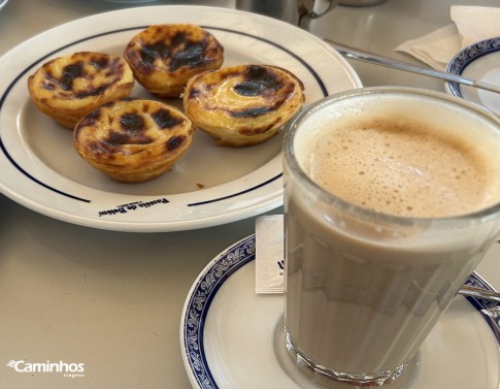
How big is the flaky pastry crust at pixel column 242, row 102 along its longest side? 6.9 centimeters
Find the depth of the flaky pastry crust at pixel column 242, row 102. 47.6 centimeters
